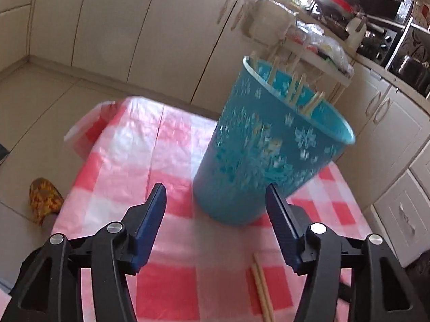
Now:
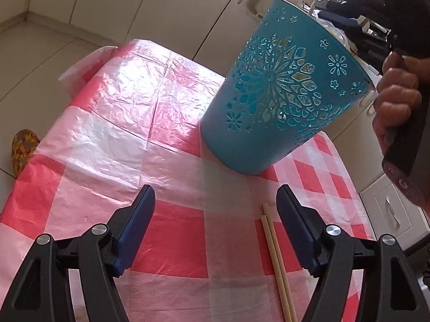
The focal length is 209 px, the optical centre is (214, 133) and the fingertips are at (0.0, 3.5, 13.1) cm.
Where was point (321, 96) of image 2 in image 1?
[292, 166]
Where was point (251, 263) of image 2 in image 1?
[240, 306]
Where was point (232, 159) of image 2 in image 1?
[224, 215]
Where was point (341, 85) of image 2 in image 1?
[312, 153]
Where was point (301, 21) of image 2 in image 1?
[265, 95]
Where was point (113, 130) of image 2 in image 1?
[113, 206]
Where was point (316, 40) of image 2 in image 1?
[279, 118]
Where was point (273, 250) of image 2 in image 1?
[261, 293]
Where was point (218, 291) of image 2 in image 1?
out of view
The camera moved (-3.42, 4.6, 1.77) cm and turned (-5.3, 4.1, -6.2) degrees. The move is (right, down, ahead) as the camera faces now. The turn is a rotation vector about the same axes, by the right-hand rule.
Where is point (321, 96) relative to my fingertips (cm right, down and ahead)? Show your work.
Match in image 1: (292, 166)
Lens distortion: too large to triangulate
Estimated depth ≈ 14.6 cm
Right of the camera ≈ 8.4 cm
Down from the camera ≈ -2.9 cm
From the fingertips = (right, down, depth) − fingertips = (8.4, -2.9, 14.6) − (0.0, 3.5, 13.1) = (8.4, -6.4, 1.5) cm
Between the fingers? no
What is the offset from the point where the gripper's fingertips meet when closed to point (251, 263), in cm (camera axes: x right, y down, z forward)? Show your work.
Match in image 1: (240, 306)
Lens distortion: too large to triangulate
Estimated depth ≈ 14.7 cm
Right of the camera ≈ 3.1 cm
Down from the camera ≈ 10.7 cm
From the fingertips = (right, down, depth) − fingertips = (3.1, 10.7, 14.7) − (0.0, 3.5, 13.1) = (3.1, 7.2, 1.6) cm
Between the fingers? no
